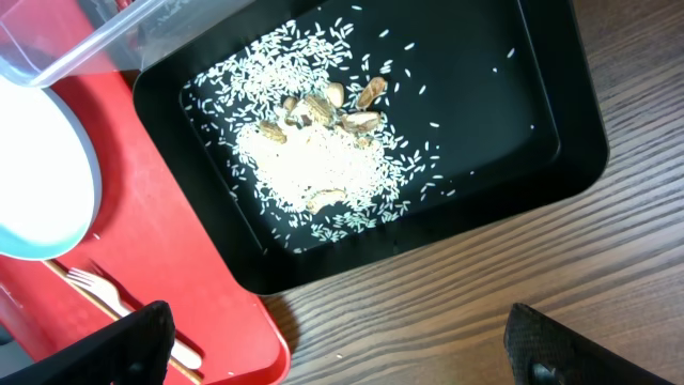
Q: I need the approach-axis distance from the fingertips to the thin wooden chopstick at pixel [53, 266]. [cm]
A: 20.4 centimetres
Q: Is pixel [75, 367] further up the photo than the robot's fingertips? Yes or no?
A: no
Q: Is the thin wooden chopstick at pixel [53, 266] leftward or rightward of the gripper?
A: left
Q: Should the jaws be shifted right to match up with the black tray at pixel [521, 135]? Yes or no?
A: yes
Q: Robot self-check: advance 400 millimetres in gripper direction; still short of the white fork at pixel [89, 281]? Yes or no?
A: no
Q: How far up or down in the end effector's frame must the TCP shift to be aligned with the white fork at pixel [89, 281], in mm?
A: 154 millimetres down
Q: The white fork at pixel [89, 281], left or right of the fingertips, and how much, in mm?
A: 251 millimetres to the left
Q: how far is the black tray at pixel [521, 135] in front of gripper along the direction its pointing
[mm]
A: 167 millimetres
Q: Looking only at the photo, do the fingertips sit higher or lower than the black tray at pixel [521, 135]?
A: lower
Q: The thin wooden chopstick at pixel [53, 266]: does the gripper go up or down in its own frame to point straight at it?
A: down
